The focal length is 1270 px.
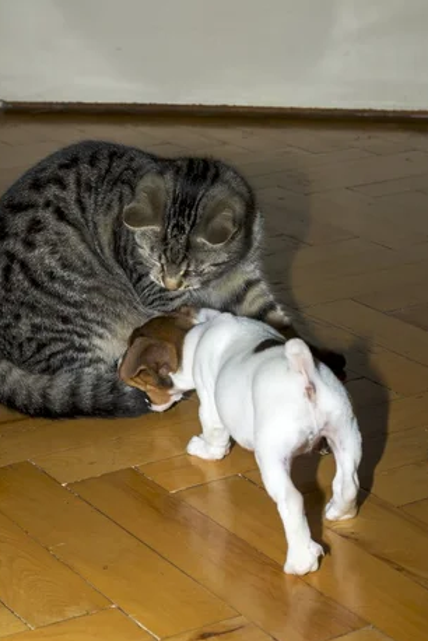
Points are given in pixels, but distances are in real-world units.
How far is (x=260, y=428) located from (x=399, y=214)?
208cm

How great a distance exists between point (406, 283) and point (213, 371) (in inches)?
48.8

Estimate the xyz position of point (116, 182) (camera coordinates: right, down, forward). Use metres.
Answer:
(-0.22, -0.32, 2.92)

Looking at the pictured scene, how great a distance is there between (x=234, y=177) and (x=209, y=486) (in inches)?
32.7

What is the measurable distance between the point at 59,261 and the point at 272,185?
1.62 meters

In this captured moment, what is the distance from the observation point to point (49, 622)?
1.99 meters

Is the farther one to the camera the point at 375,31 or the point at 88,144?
the point at 375,31

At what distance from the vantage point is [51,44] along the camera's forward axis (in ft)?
17.3

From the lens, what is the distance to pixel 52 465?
2.50 meters

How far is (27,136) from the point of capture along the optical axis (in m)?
4.97

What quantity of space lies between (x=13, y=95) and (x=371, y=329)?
278cm

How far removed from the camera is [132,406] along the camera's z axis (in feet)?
8.58

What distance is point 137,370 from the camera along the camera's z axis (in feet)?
7.91

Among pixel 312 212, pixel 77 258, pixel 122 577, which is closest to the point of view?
pixel 122 577

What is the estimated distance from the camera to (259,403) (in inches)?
82.3

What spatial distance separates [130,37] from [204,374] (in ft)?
10.3

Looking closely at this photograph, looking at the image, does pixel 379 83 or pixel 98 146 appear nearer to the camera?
pixel 98 146

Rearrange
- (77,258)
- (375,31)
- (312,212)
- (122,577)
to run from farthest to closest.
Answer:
(375,31)
(312,212)
(77,258)
(122,577)

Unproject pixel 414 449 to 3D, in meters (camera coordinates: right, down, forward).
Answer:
(0.40, 0.26, 2.51)

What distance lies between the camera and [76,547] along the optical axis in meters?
2.21

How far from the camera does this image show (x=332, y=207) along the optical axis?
410cm

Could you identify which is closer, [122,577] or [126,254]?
[122,577]

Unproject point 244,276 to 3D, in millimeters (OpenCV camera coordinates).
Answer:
(70, -103, 2961)
